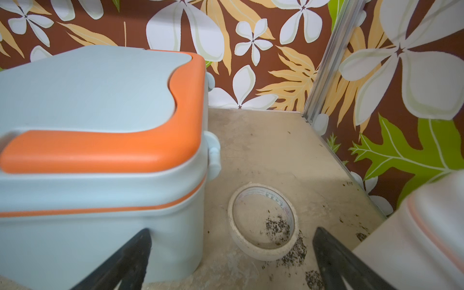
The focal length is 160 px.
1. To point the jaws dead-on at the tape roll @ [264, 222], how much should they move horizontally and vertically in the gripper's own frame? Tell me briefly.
You'd move 43 millimetres right and 94 millimetres down.
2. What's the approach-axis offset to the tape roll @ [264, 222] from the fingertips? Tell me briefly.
Approximately 87 millimetres.
